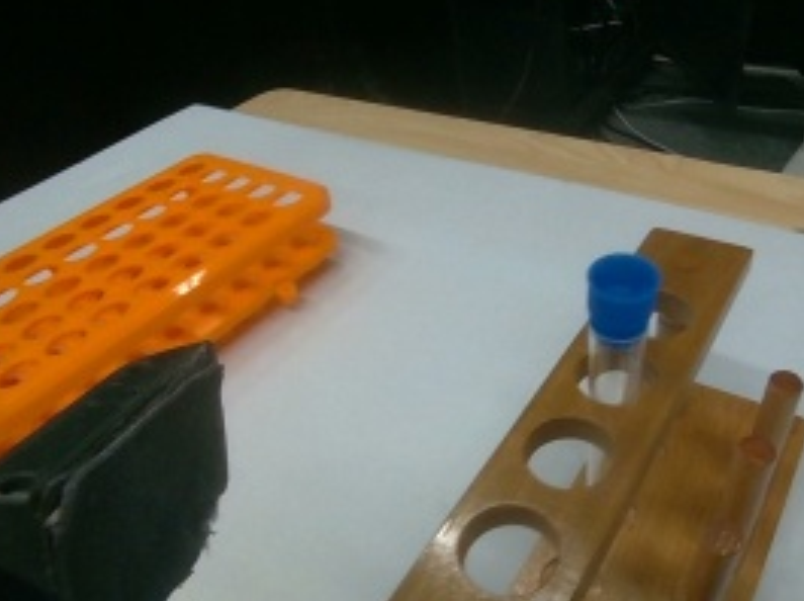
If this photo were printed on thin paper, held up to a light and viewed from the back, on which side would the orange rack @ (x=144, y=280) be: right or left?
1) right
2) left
1) right
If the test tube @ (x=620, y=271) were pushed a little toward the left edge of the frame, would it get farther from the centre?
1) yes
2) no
2) no
